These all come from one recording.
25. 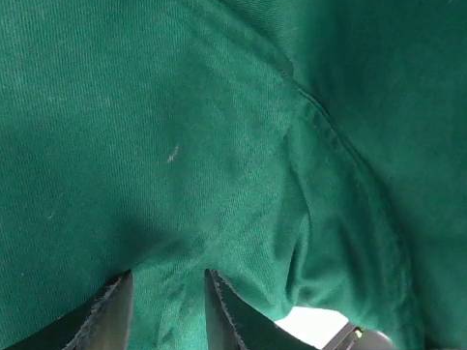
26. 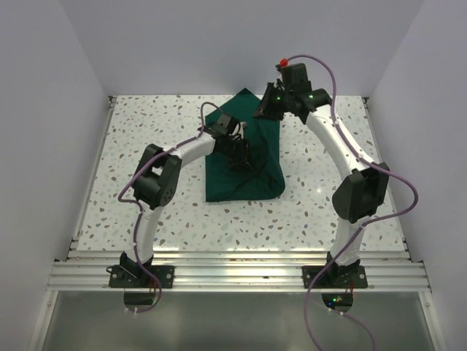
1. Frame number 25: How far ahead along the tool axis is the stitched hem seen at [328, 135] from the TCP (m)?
0.064 m.
